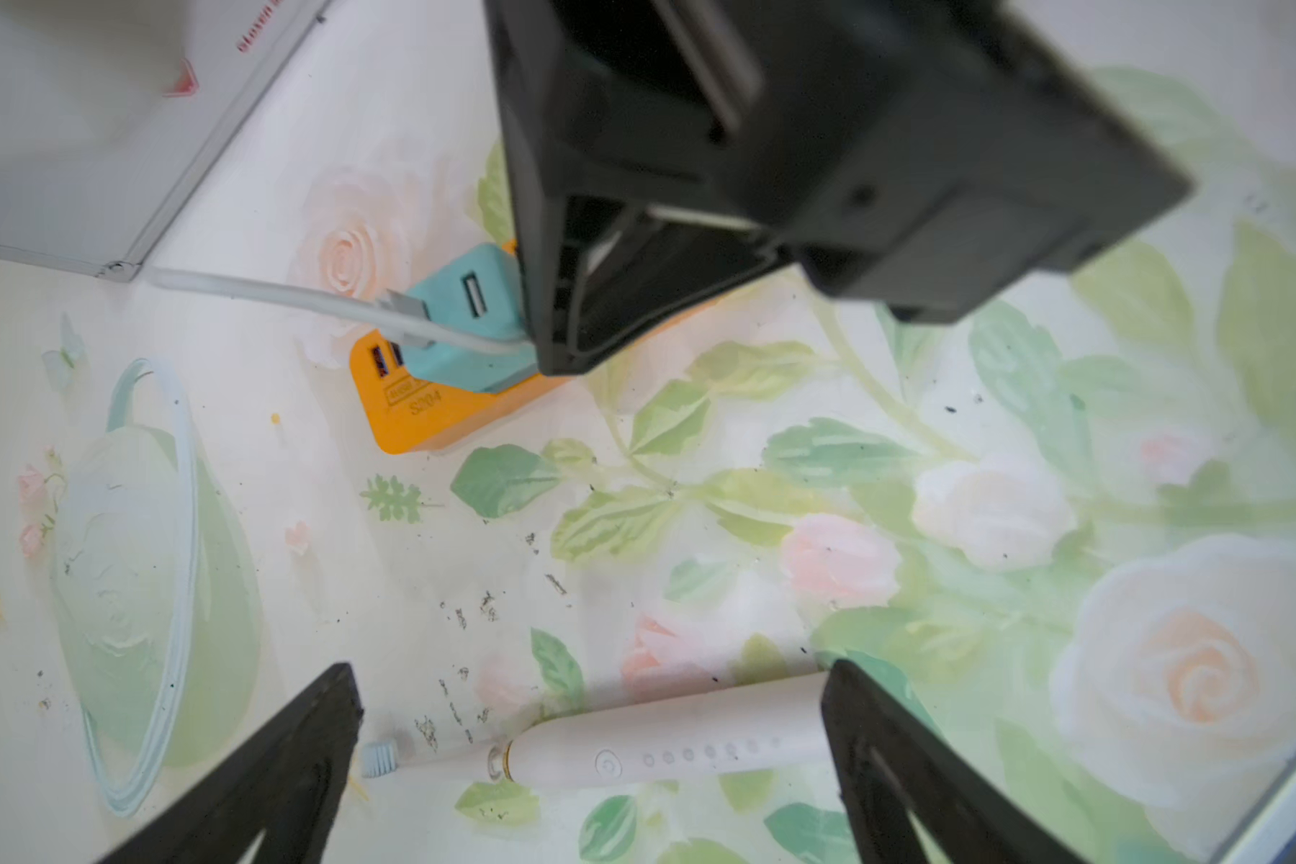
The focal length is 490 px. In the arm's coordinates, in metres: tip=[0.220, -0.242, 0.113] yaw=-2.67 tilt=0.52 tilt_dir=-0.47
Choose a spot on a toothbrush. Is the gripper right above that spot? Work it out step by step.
Toothbrush: at (667, 752)
Spot straight below the gripper: (683, 536)
Gap right in the picture: about -0.003 m
Gap up in the picture: about -0.072 m
Picture right, in the arm's axes = (cos(yaw), sin(yaw)) = (cos(-2.67), sin(-2.67)) = (-0.891, -0.454)
Picture up, in the arm's axes = (-sin(yaw), cos(yaw)) = (0.454, -0.891)
Move = gap right * picture right + gap up * picture up = -0.003 * (-0.891, -0.454) + (-0.072) * (0.454, -0.891) = (-0.030, 0.066) m
New position = tip + move = (0.220, -0.242) + (-0.030, 0.066) = (0.190, -0.176) m
Distance to move = sqrt((-0.030)^2 + 0.066^2) = 0.072 m
Lined up (within 0.02 m)? 0.072 >= 0.02, so no
